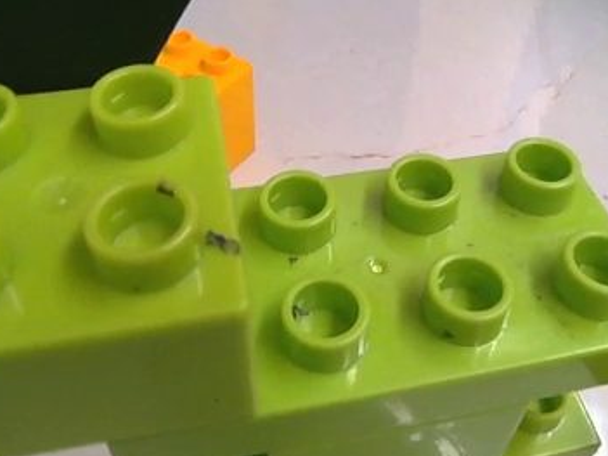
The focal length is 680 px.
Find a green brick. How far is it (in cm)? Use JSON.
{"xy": [52, 297], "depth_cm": 5.3}
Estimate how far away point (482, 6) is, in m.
0.320
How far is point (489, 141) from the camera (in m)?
0.254
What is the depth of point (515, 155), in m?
0.086
